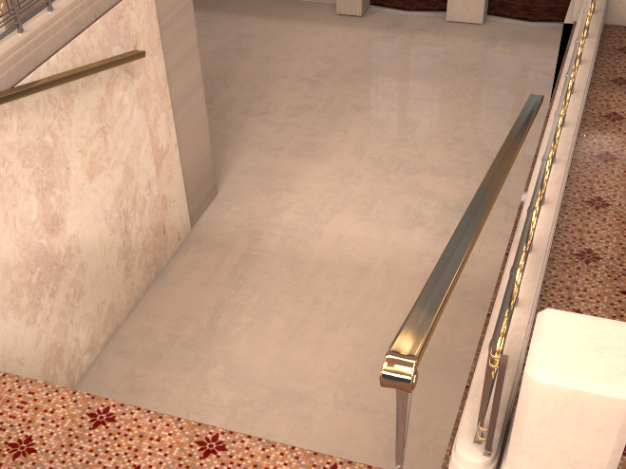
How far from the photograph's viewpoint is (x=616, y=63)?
21.6 feet

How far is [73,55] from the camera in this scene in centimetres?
741

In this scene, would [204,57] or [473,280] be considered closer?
[473,280]

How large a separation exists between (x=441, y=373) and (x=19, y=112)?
448 cm

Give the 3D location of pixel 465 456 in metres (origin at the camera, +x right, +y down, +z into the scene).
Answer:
(0.61, 0.88, 3.27)

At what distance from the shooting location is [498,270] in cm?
940

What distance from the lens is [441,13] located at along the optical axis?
15181 millimetres

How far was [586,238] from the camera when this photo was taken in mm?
4833

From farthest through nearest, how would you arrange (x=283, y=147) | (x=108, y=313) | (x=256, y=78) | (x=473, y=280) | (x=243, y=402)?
(x=256, y=78)
(x=283, y=147)
(x=473, y=280)
(x=108, y=313)
(x=243, y=402)

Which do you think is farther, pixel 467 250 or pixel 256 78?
pixel 256 78

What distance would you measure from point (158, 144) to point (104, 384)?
264 cm

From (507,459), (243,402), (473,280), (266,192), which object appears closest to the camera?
(507,459)

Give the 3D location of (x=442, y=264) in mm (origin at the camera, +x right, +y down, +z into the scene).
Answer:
(575, 136, 3772)

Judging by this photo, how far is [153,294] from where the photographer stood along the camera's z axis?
30.4ft

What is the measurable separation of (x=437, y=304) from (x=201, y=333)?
18.4ft

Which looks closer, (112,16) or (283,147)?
(112,16)

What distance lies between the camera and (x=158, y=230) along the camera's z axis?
9.38 m

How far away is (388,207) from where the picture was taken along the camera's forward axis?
10477mm

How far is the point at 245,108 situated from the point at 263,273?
395 cm

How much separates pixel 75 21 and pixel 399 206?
181 inches

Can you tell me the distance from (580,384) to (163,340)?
634 cm

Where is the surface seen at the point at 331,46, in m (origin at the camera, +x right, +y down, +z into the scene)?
(0.30, -3.05, 14.32)

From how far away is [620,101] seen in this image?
6115 millimetres
